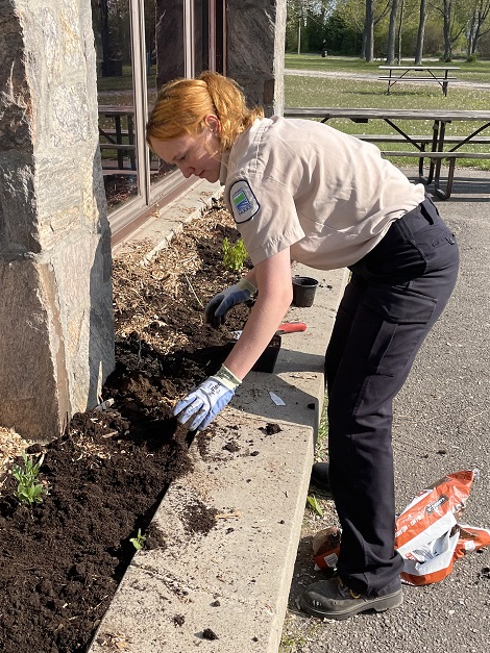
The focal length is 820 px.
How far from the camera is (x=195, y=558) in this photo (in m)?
2.26

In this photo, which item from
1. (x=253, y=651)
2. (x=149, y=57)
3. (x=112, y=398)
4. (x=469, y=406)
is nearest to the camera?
(x=253, y=651)

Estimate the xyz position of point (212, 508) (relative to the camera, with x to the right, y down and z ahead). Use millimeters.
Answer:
(-100, 555, 2477)

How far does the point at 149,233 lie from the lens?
16.1 feet

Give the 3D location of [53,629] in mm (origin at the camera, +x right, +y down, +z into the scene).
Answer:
(-477, 757, 2009)

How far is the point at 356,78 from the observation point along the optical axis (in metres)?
25.2

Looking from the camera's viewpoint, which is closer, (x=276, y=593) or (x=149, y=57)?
(x=276, y=593)

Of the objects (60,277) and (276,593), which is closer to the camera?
(276,593)

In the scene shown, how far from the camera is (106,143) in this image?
432 cm

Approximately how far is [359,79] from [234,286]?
897 inches

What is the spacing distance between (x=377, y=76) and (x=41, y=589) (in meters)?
25.4

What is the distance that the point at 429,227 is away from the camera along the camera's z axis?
8.53 feet

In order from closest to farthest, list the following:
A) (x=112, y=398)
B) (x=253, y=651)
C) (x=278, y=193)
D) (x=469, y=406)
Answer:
(x=253, y=651)
(x=278, y=193)
(x=112, y=398)
(x=469, y=406)

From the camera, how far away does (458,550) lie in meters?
2.94

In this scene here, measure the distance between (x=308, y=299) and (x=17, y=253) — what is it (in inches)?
78.9

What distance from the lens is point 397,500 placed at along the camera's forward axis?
127 inches

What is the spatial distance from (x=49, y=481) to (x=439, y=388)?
236 cm

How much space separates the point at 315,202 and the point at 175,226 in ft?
9.03

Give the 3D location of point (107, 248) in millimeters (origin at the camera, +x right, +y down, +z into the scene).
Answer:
(-518, -294, 3090)

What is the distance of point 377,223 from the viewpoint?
8.29ft

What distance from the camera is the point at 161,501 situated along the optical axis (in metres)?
2.49

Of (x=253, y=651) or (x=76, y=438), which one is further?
(x=76, y=438)

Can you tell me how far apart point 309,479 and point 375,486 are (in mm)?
389
